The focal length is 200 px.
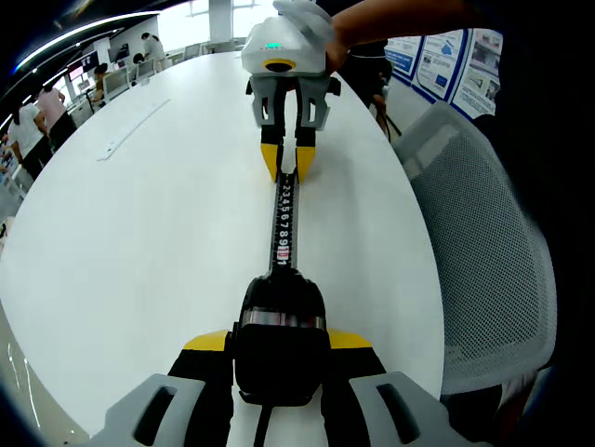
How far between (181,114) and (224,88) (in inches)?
7.71

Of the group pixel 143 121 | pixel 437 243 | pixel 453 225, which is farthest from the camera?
pixel 143 121

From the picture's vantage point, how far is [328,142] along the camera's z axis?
304mm

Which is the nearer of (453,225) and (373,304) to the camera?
(373,304)

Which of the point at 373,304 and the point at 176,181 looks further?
the point at 176,181

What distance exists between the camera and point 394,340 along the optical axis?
0.154 m

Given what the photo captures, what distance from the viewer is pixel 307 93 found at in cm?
17.1

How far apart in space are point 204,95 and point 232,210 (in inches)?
17.70

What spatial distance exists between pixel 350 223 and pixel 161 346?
23.5cm

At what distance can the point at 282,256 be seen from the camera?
0.589 feet

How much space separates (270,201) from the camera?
0.735ft

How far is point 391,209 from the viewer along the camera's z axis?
23.8 centimetres

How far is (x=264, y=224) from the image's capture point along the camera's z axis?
0.207m

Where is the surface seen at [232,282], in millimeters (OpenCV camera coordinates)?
(-50, 41, 173)

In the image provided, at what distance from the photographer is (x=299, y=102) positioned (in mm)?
181

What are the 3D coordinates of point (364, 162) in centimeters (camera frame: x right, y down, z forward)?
(12.3, -12.0, 28.5)

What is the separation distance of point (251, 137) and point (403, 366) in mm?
371
